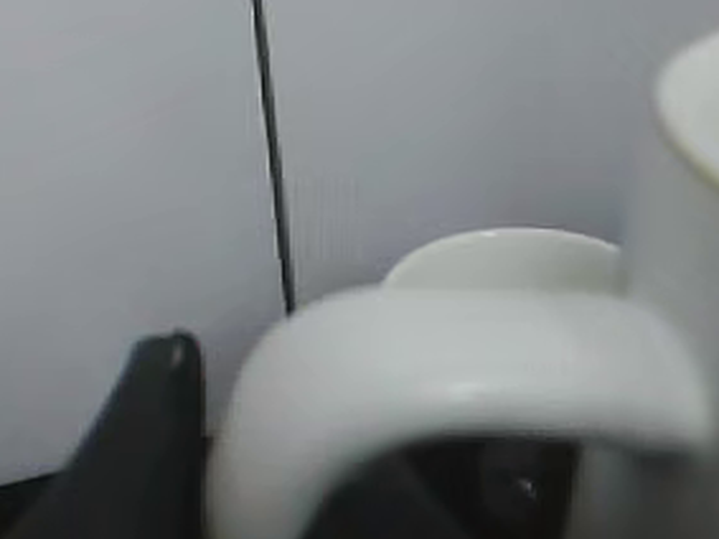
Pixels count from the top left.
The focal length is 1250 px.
> If you stretched a string from the surface at (443, 11) straight to the surface at (458, 174), how long would it be (millimetres)? A rough figure will do.
64 millimeters
> Report the depth value at the surface at (318, 405). Give it in millimetres. A rough figure will do.
86 millimeters
> Relative to the camera, is the surface at (468, 184) farther off than the surface at (298, 458)?
yes
